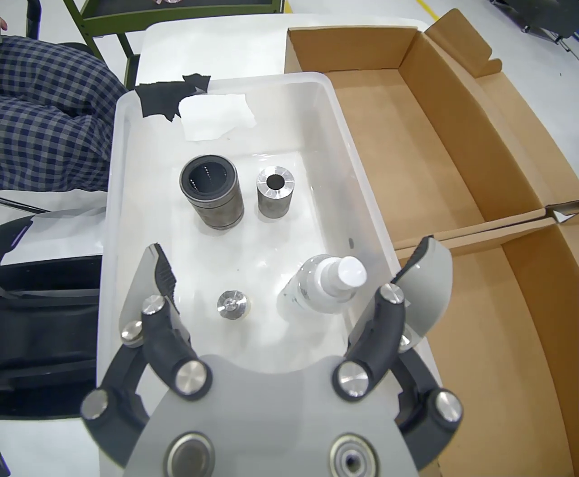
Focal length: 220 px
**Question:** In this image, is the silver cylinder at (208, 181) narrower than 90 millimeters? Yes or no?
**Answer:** yes

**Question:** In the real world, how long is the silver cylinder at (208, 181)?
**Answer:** The maximum extent of the silver cylinder at (208, 181) is roughly 78 millimeters.

